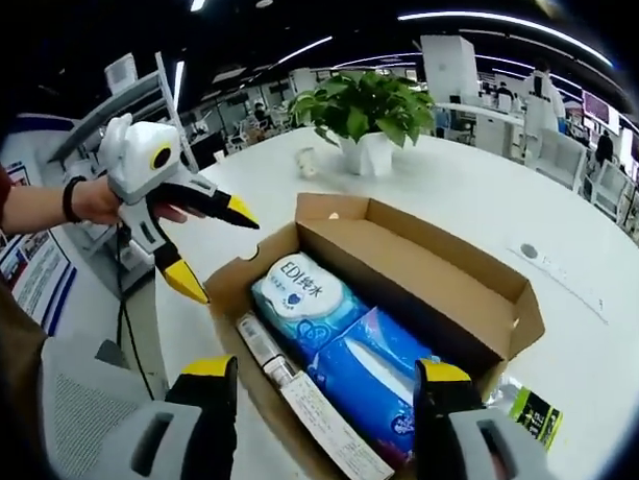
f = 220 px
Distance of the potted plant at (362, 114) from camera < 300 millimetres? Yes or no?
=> no
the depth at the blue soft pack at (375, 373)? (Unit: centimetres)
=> The depth is 15.3 centimetres.
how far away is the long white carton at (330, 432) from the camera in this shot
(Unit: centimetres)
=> The depth is 11.6 centimetres.
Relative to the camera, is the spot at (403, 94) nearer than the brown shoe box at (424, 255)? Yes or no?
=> no
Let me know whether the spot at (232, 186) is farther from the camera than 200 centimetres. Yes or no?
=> no
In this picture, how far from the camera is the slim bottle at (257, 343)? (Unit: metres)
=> The slim bottle at (257, 343) sits about 0.226 metres away.
